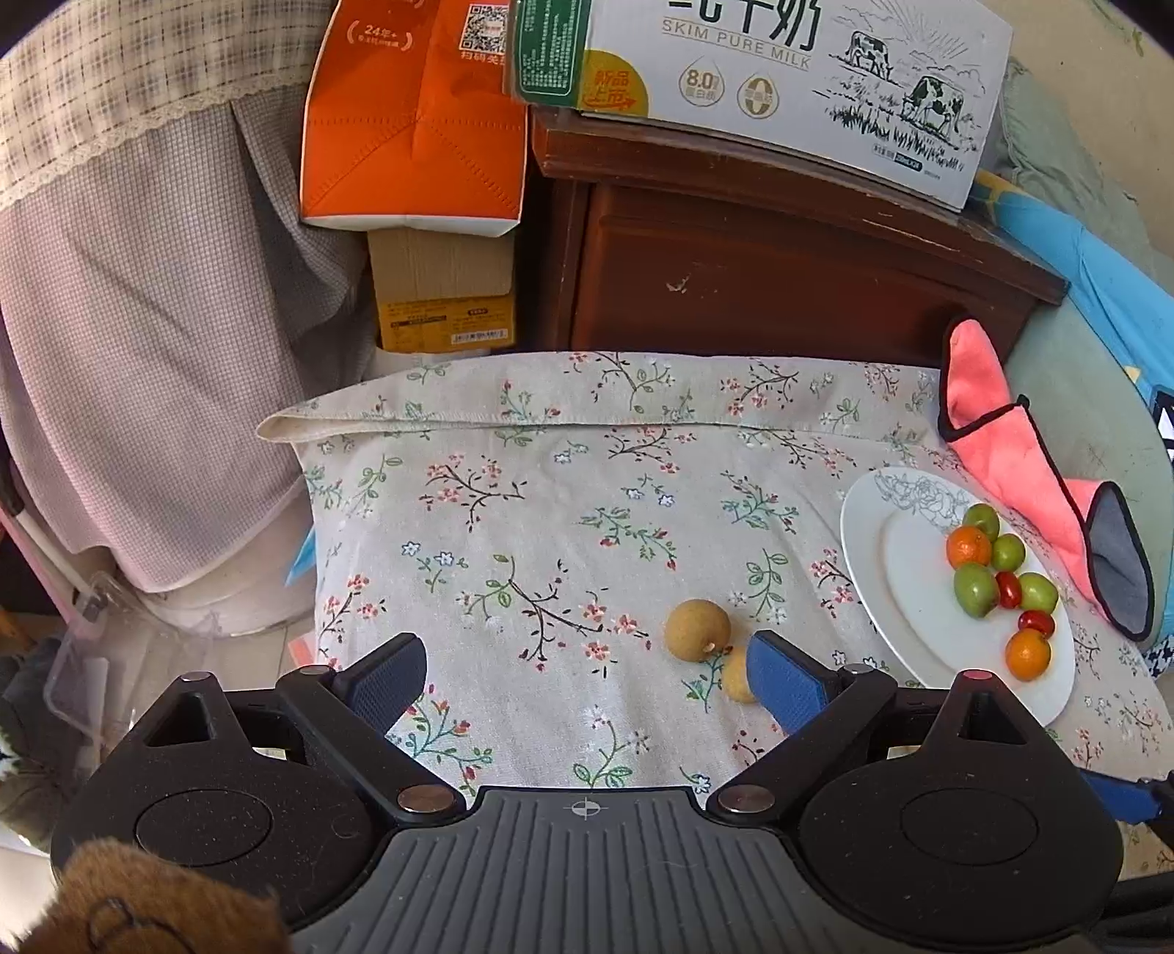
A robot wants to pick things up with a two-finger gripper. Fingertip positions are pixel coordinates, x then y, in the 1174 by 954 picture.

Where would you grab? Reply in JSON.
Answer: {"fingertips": [[629, 645], [748, 633]]}

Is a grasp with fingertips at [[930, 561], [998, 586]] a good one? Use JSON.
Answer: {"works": false, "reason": "blocked"}

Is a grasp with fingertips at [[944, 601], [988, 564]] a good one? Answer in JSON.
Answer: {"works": true}

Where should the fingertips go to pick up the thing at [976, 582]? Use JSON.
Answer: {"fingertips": [[936, 531], [995, 626]]}

